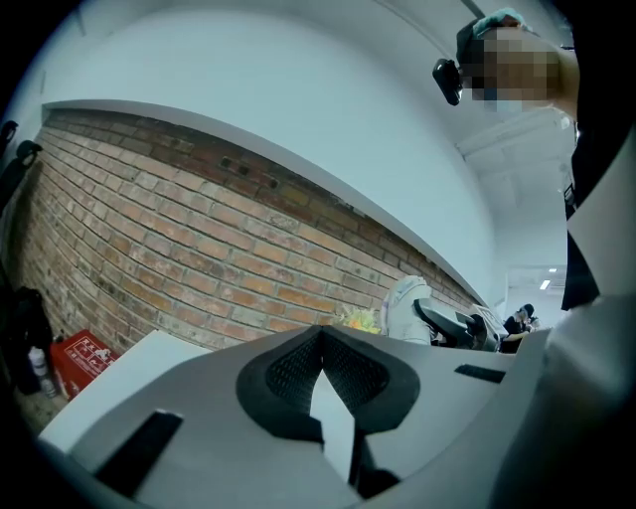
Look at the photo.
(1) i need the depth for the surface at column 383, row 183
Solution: 0.519 meters from the camera.
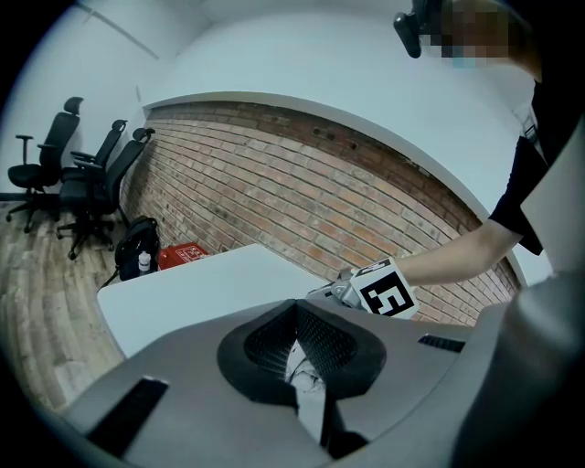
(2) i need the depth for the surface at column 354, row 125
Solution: 0.479 meters from the camera.
